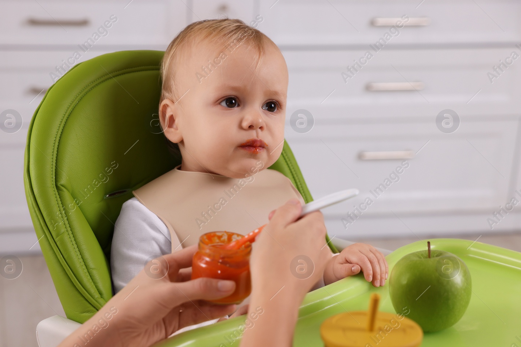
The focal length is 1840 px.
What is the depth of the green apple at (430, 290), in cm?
212.1
